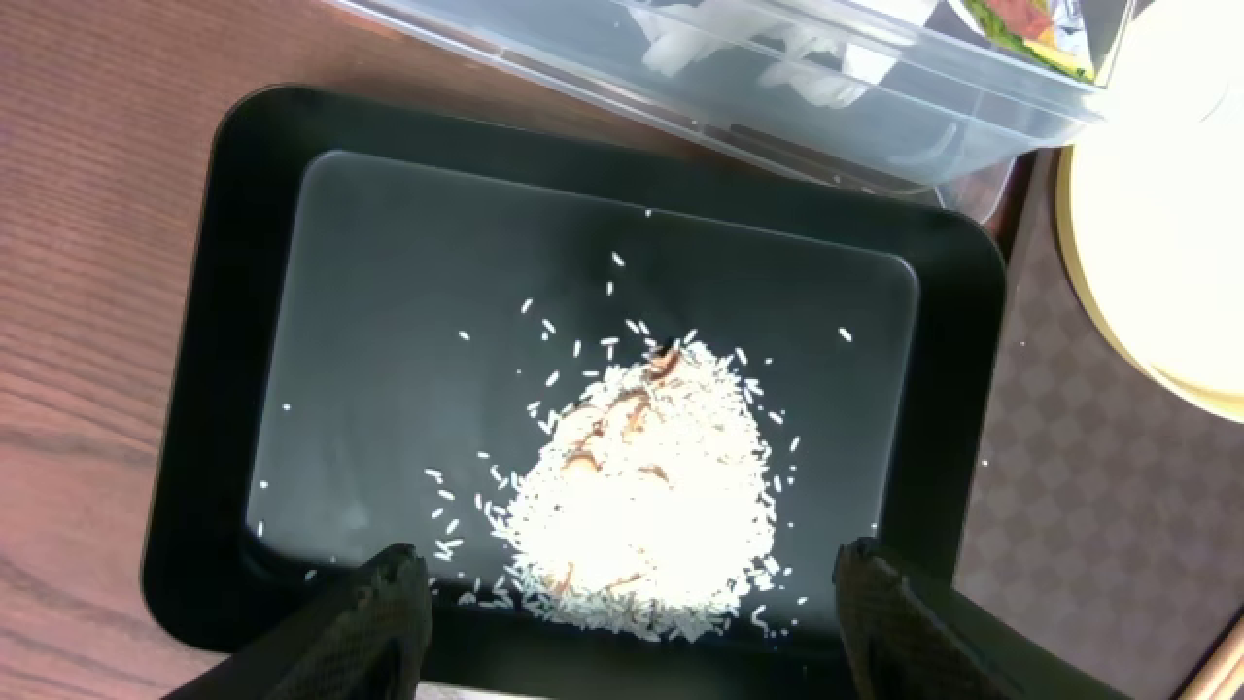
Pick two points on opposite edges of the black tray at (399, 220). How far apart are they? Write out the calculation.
Actual size: about 27.2 cm
Opposite edges: (182, 355), (967, 490)
Apparent size = sqrt((967 - 182)^2 + (490 - 355)^2) = 797 px
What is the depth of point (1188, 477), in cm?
26.5
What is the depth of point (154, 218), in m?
0.24
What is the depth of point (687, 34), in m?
0.20
